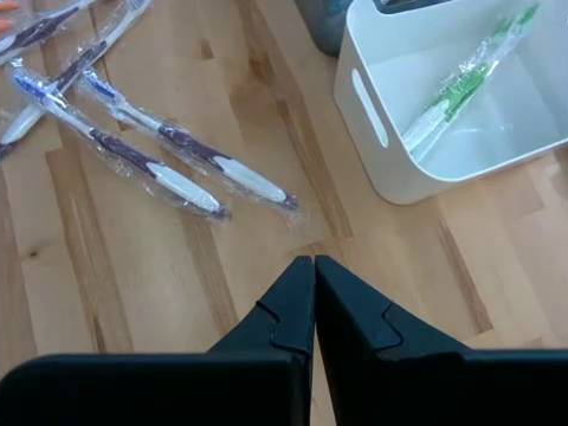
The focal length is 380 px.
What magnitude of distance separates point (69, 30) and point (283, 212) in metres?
0.230

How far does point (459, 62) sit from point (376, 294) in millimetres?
322

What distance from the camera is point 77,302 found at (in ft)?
0.856

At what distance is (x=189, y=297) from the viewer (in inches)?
10.59

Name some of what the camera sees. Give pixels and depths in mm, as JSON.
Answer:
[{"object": "white plastic bin", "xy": [382, 160], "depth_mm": 269}, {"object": "green-accented toothbrush", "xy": [464, 81], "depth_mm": 303}]

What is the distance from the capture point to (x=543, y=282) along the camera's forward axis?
29.7 cm

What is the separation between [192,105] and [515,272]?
0.285 meters

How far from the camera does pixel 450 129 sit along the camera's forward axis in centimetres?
31.5

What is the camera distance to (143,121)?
11.56 inches

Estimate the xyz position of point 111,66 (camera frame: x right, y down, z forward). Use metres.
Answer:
(-0.139, -0.118, 0.306)

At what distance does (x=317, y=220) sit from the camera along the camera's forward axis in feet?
0.958

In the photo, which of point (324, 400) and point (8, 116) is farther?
point (8, 116)

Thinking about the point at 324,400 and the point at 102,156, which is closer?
the point at 324,400

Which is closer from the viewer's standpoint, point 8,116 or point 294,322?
point 294,322

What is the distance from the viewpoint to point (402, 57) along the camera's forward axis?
325 mm

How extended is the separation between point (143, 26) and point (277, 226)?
203 millimetres

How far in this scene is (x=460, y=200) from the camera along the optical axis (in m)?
0.308

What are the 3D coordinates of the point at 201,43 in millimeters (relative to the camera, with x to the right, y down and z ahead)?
(-69, -142, 320)
